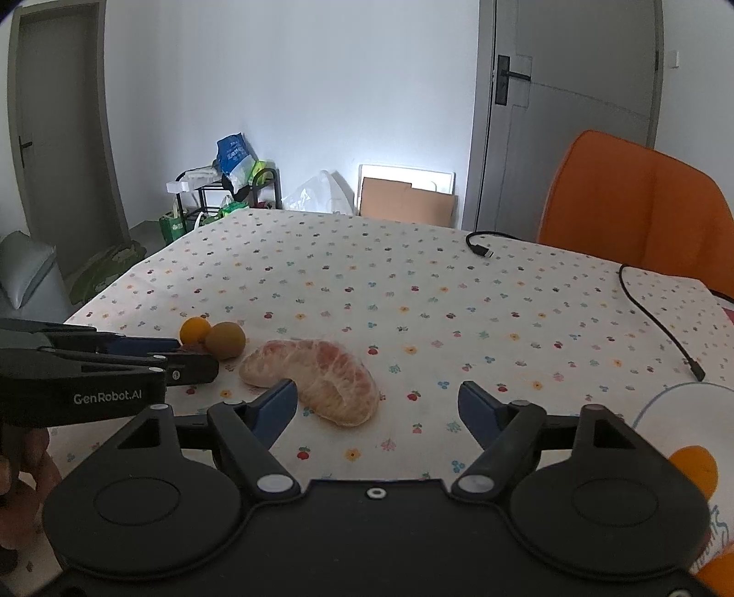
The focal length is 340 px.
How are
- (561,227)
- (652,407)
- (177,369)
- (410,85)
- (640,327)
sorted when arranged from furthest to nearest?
1. (410,85)
2. (561,227)
3. (640,327)
4. (652,407)
5. (177,369)

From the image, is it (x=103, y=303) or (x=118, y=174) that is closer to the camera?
(x=103, y=303)

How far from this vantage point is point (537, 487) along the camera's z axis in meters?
0.052

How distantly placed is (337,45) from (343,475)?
1.735 meters

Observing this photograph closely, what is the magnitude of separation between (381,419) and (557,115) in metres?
1.542

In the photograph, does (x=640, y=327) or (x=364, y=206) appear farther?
(x=364, y=206)

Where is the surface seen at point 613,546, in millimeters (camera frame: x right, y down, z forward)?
(37, 38, 33)

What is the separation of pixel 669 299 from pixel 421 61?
144.0 centimetres

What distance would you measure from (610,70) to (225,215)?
1.945 m

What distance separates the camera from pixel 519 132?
4.196 feet

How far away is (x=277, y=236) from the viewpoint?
0.386 metres

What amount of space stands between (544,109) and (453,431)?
151.9cm

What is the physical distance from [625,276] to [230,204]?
5.449 ft

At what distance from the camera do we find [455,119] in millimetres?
1352

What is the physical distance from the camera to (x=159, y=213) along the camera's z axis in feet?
7.058

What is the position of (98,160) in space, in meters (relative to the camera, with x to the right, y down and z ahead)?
(-2.021, -1.042, 1.703)

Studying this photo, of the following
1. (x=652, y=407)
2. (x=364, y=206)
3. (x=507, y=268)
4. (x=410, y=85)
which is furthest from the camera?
(x=364, y=206)

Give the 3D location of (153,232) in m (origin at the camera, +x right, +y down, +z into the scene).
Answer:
(-1.690, -0.539, 2.152)

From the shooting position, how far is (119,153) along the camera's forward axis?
187.7 centimetres

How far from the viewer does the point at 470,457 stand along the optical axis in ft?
0.533

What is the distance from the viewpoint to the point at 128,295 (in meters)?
0.279

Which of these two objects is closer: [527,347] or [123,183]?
[527,347]

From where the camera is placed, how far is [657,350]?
0.225 m
